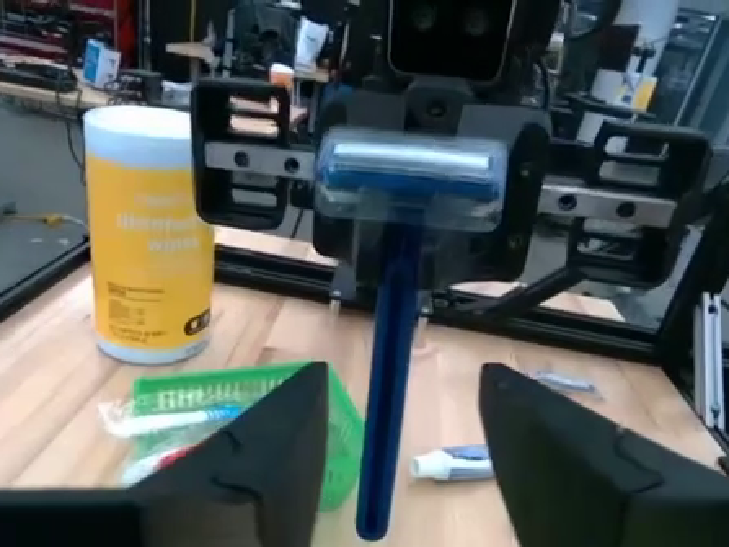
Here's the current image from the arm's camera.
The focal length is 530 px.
Can the camera see the dark blue razor right now?
Answer: Yes
